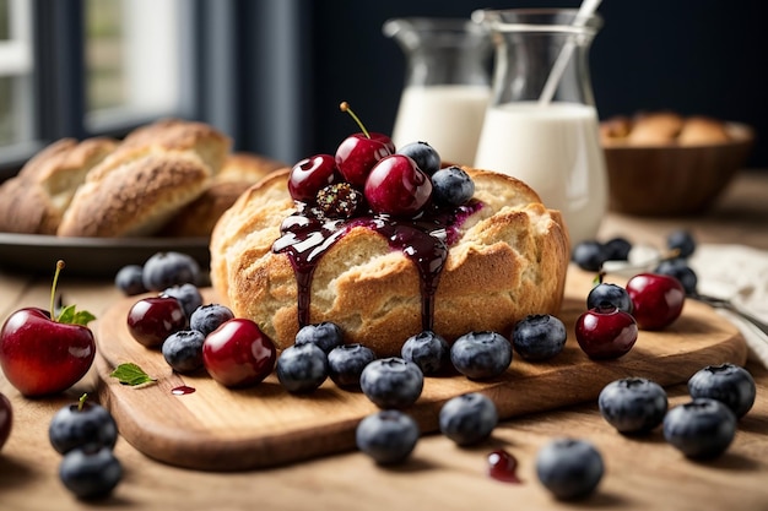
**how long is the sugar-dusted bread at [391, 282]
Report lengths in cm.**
Looks like 12.0 cm.

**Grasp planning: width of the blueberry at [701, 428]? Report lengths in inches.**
0.7 in or so.

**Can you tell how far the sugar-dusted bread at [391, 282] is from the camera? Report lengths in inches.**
20.6 in from the camera.

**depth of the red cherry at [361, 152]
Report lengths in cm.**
Somewhere near 54.3 cm.

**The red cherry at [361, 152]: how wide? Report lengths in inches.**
0.8 in wide.

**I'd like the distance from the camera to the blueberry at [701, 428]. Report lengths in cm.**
The camera is 46.0 cm from the blueberry at [701, 428].

